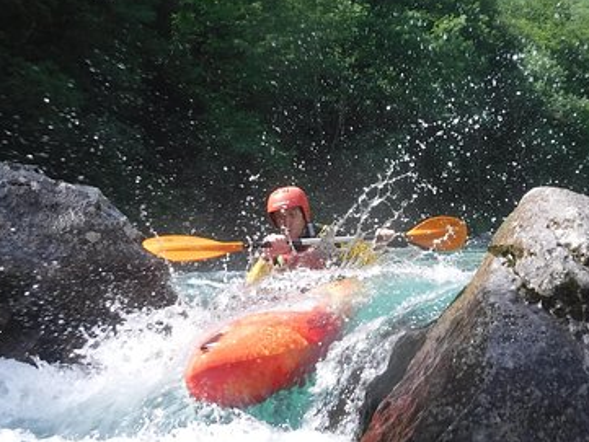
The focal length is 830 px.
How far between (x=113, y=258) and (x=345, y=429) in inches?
116

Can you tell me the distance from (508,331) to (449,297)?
125 inches

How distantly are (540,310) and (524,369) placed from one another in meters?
0.27

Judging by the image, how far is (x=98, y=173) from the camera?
1355 centimetres

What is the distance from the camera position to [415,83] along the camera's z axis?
825 inches

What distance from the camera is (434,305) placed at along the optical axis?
5644 mm

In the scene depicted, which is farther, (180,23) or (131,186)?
(180,23)

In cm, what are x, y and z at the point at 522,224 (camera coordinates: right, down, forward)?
(98, 1, 355)

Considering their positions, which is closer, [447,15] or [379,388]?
[379,388]

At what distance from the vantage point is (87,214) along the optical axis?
6.39 m

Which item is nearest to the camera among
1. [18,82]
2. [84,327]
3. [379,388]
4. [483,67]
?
[379,388]

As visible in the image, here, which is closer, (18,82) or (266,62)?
(18,82)

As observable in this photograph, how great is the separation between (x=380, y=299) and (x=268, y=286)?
3.05 feet

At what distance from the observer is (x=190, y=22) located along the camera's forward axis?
17.5 m

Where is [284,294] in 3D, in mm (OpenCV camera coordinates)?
(-76, 576, 6509)

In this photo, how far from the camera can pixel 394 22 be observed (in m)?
21.9

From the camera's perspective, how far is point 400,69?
21281 mm

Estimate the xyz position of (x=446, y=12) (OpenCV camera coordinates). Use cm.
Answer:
(475, -652, 2628)

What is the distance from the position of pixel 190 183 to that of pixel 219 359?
11.6 meters

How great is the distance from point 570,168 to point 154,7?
16.7 metres

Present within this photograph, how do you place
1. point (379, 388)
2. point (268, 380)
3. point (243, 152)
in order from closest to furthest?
point (379, 388) < point (268, 380) < point (243, 152)

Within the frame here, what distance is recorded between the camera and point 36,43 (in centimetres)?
1429

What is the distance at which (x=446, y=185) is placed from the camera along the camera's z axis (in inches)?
883
